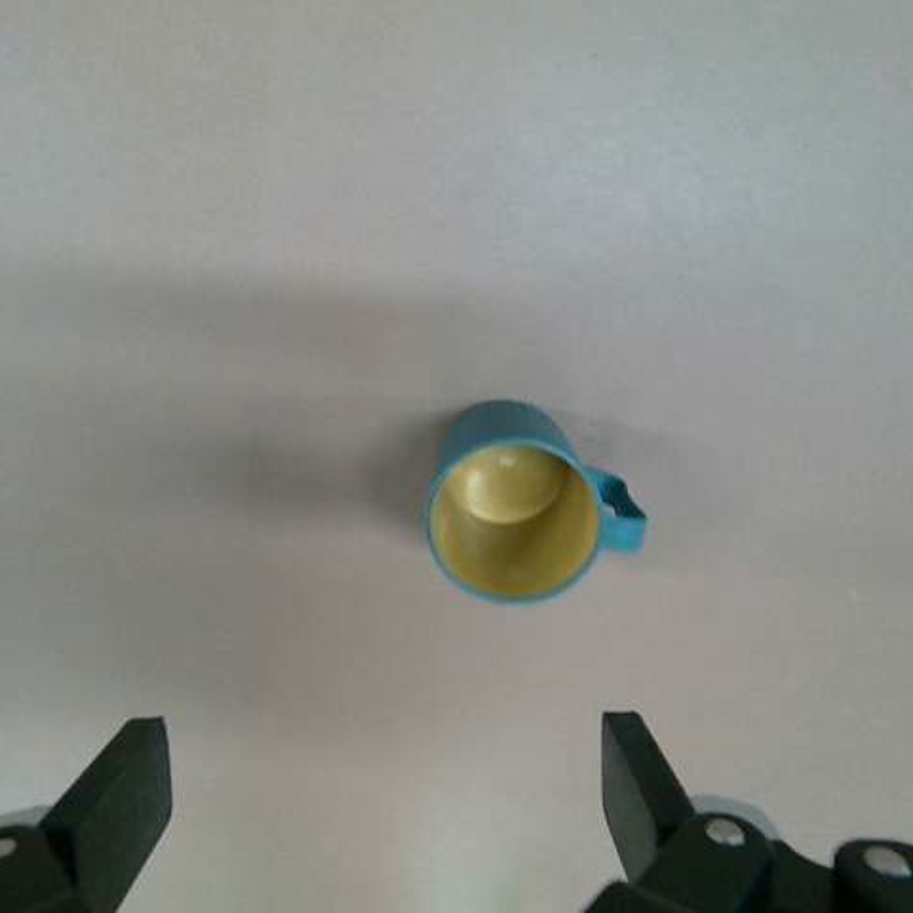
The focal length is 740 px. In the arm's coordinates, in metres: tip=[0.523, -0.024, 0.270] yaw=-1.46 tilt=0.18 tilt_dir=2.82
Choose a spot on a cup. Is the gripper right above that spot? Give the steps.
Cup: pixel (520, 518)
Where the gripper would land: (443, 449)
Gap right in the picture ≈ 0.042 m
Gap up in the picture ≈ -0.043 m
Picture right, in the arm's axes = (cos(yaw), sin(yaw)) = (cos(-1.46), sin(-1.46)) = (0.111, -0.994)
Picture up, in the arm's axes = (-sin(yaw), cos(yaw)) = (0.994, 0.111)
Move = gap right * picture right + gap up * picture up = 0.042 * (0.111, -0.994) + (-0.043) * (0.994, 0.111) = (-0.038, -0.047) m
Target = tip + move = (0.523, -0.024) + (-0.038, -0.047) = (0.485, -0.071) m
Length of the move = sqrt((-0.038)^2 + (-0.047)^2) = 0.060 m
Lined up (within 0.02 m)? 0.060 >= 0.02, so no
